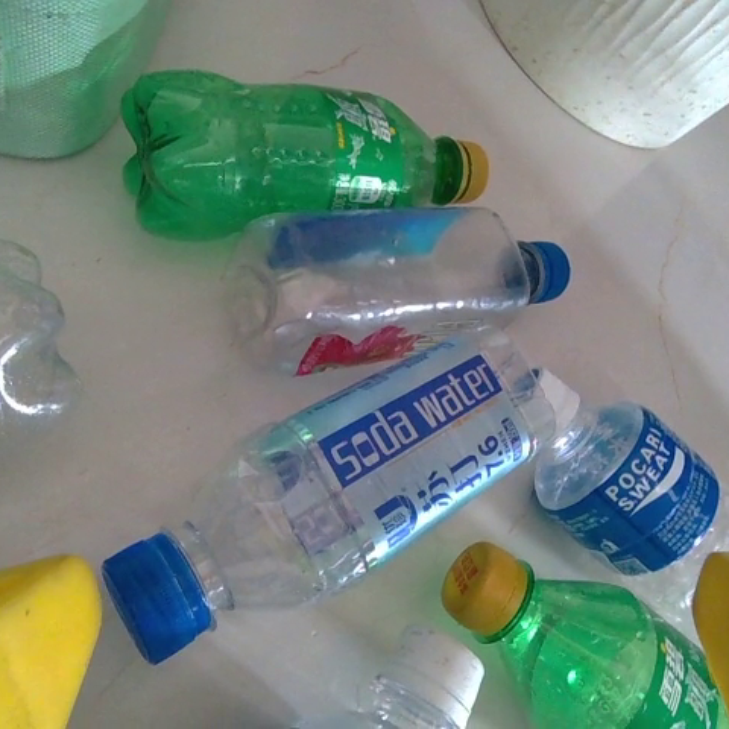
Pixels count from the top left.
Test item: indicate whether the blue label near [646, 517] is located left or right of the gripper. right
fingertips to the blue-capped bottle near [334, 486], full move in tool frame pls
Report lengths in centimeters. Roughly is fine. left by 2 centimeters; down by 4 centimeters; forward by 7 centimeters
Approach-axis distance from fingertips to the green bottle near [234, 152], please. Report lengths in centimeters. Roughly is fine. roughly 15 centimeters
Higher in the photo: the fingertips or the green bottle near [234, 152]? the green bottle near [234, 152]
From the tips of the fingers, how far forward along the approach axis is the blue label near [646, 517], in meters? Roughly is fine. roughly 0.12 meters
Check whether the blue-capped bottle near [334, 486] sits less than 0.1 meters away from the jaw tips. yes
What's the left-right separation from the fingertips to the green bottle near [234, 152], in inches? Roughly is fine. left by 2 inches
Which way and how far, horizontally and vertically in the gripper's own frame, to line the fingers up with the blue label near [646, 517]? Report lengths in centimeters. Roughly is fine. right by 10 centimeters; down by 8 centimeters
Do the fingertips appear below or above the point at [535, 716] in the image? above
